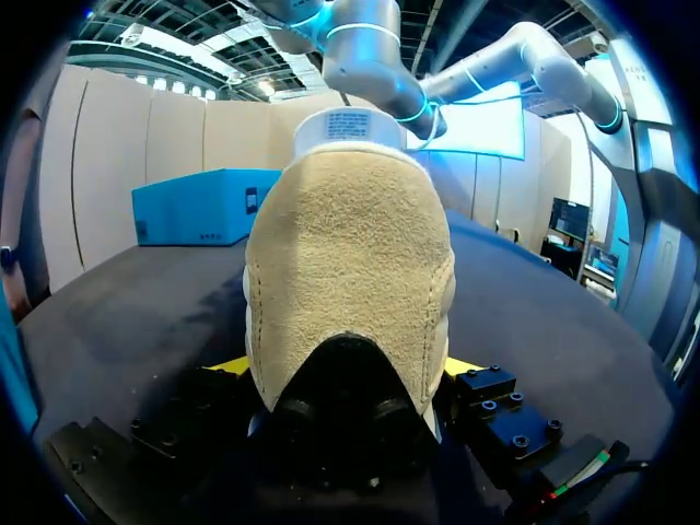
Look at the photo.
Of pixel (277,135) and pixel (209,238), the one nearer the lens is pixel (209,238).
From where the picture was taken, pixel (237,177) is about 15 in away.
Measured from the camera, pixel (201,191) sits behind pixel (399,336) by 11 in.
Measured from the camera, the farther of pixel (176,284) and pixel (247,152) is pixel (247,152).
